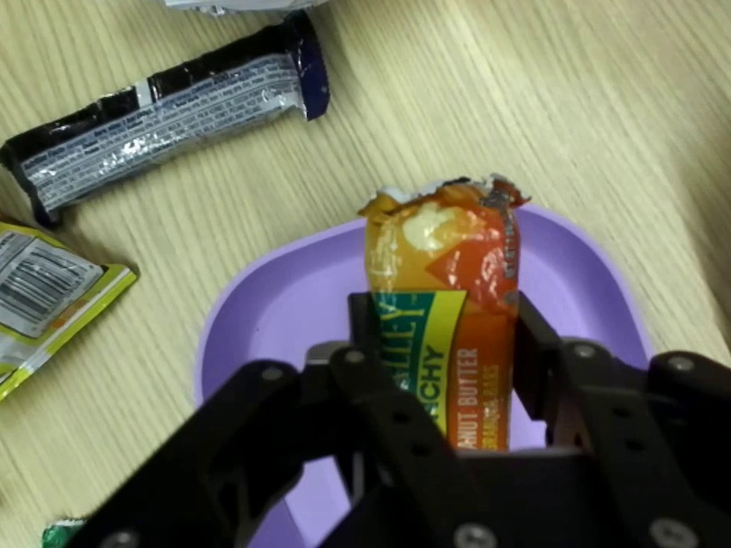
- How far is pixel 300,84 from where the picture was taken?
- 9.4 in.
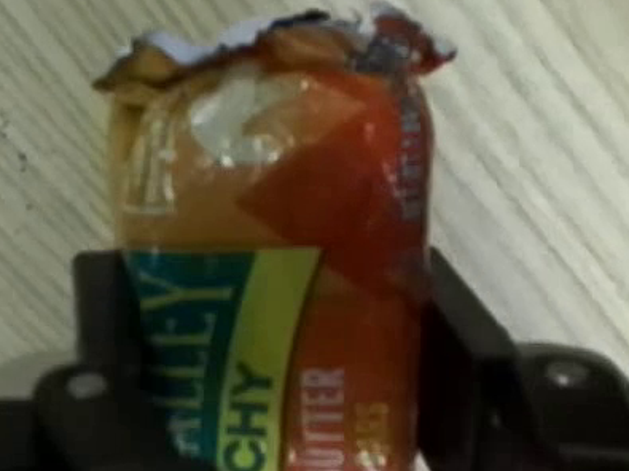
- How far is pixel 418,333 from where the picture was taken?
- 6.2 in.
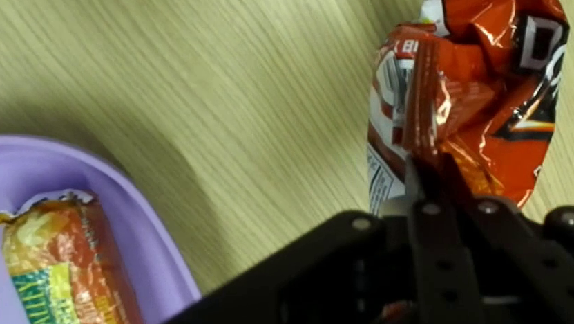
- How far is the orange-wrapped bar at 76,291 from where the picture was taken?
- 9.3 in.
